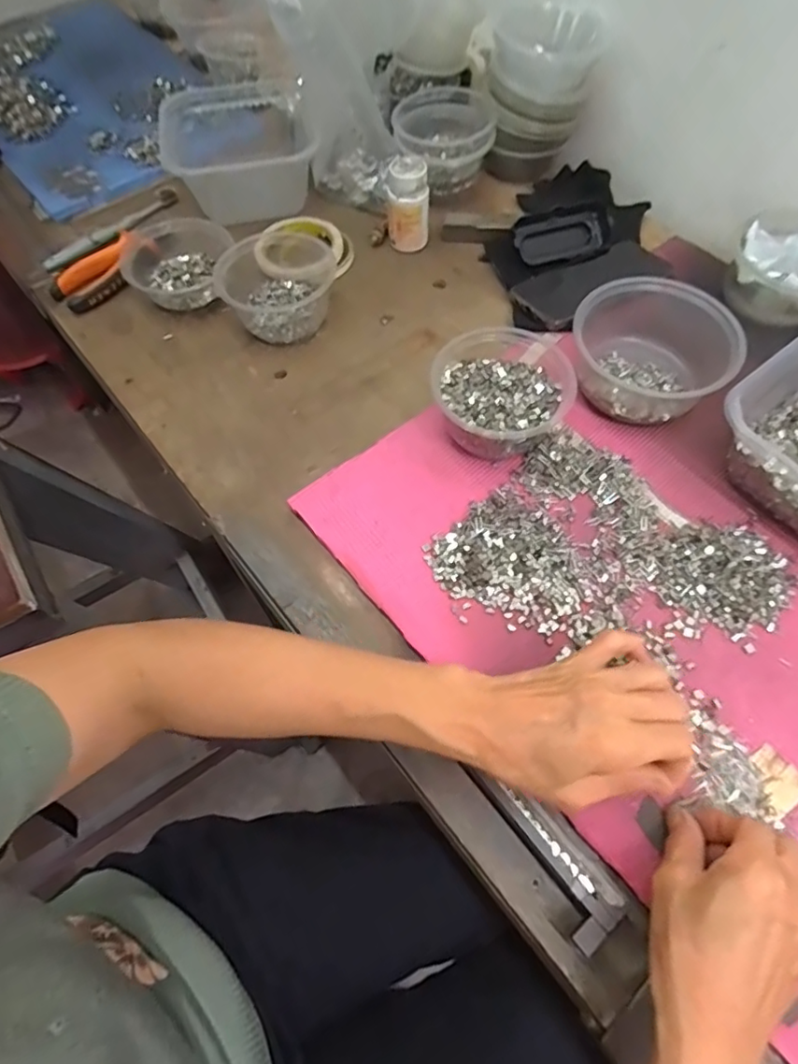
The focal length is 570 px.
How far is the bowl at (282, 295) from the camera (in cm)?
58.2
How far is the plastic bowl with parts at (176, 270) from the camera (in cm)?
60.7
